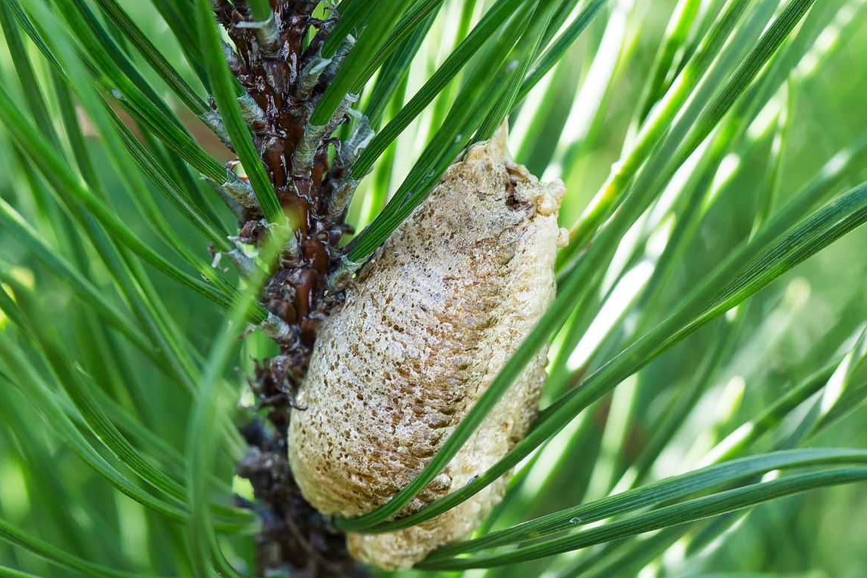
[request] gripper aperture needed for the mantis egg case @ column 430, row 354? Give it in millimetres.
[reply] 14 millimeters
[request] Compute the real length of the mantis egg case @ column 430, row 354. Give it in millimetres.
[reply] 29 millimeters
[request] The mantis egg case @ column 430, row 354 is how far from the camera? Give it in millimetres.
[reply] 74 millimeters
